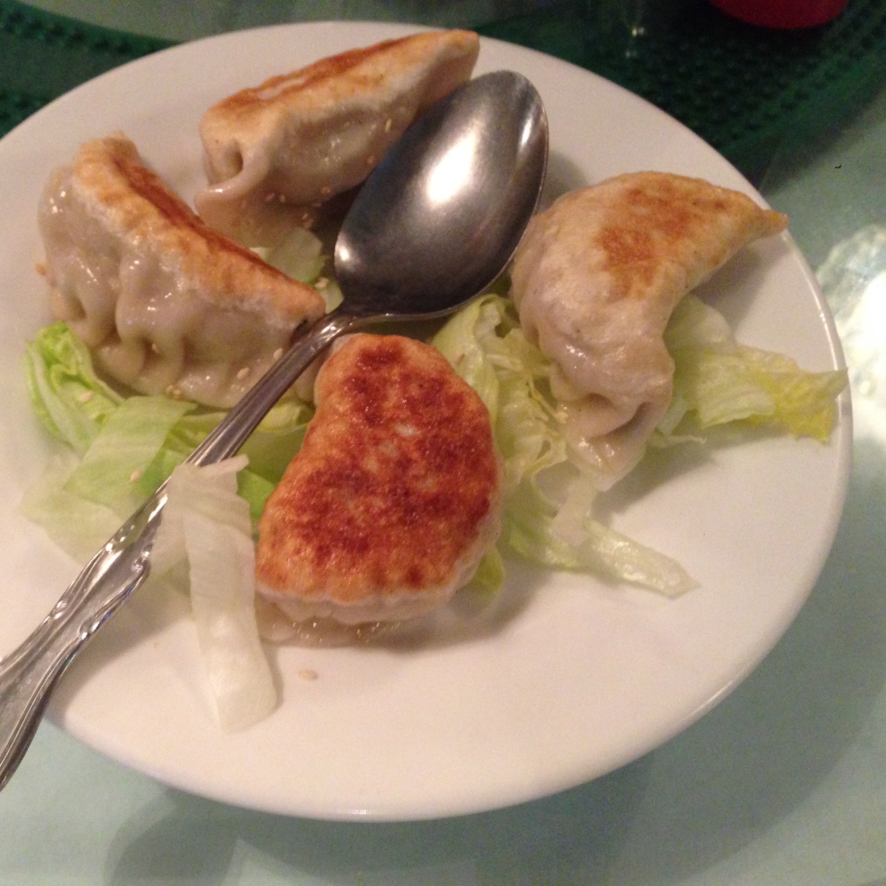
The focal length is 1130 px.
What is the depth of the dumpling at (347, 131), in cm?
28.1
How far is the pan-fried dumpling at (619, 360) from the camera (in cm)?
25.2
